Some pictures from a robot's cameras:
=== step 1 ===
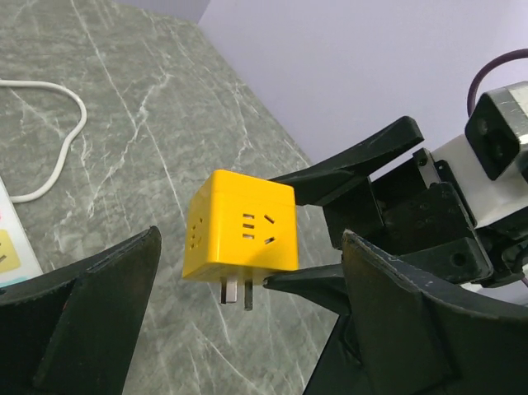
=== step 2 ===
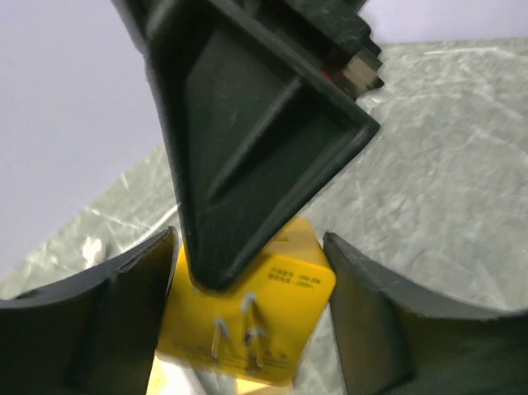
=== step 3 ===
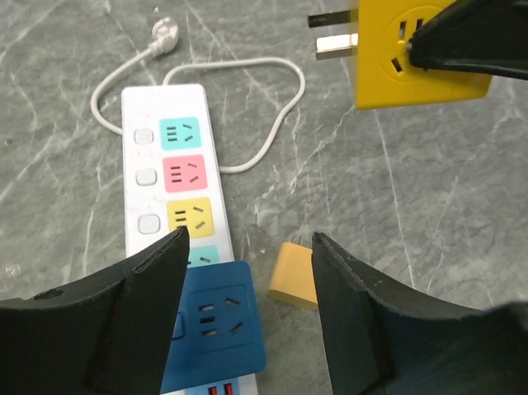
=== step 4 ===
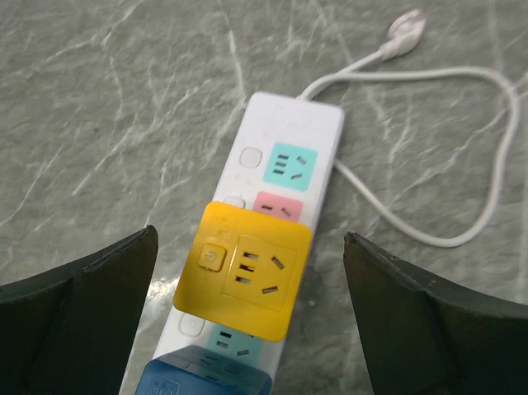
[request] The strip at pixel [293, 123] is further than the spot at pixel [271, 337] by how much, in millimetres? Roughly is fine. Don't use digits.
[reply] one hundred three millimetres
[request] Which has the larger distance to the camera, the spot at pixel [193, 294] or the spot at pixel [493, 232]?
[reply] the spot at pixel [493, 232]
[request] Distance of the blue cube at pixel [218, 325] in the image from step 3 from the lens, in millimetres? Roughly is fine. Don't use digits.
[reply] one hundred sixty-eight millimetres
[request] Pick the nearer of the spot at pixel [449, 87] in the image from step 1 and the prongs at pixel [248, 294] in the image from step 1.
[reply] the prongs at pixel [248, 294] in the image from step 1
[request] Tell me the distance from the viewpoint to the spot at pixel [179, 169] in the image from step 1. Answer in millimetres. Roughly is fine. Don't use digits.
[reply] four hundred sixty-two millimetres
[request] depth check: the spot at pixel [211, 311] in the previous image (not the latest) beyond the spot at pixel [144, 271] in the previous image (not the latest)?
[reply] yes
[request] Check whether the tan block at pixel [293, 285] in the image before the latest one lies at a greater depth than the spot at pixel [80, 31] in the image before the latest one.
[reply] no
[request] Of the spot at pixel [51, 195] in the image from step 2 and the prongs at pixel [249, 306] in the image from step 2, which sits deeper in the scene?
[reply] the spot at pixel [51, 195] in the image from step 2
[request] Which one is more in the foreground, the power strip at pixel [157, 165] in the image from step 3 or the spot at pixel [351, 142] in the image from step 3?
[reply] the power strip at pixel [157, 165] in the image from step 3
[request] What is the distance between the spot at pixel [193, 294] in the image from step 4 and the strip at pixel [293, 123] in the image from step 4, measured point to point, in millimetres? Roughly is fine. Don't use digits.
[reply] one hundred fifty-three millimetres
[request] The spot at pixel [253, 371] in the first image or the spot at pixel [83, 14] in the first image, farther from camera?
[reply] the spot at pixel [83, 14] in the first image
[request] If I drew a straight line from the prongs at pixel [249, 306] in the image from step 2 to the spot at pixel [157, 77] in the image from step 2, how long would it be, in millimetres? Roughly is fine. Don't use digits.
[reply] eighty-three millimetres
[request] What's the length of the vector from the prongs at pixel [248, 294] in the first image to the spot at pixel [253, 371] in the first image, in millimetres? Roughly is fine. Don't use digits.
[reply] one hundred eighty-six millimetres
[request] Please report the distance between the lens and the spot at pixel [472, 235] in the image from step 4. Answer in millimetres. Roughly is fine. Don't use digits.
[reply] two hundred forty-three millimetres
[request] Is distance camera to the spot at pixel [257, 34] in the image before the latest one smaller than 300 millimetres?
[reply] no
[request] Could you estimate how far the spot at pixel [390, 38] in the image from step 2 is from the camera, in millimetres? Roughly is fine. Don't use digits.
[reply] six hundred seventeen millimetres
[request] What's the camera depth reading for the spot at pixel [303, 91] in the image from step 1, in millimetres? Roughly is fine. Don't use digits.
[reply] seven hundred sixty millimetres
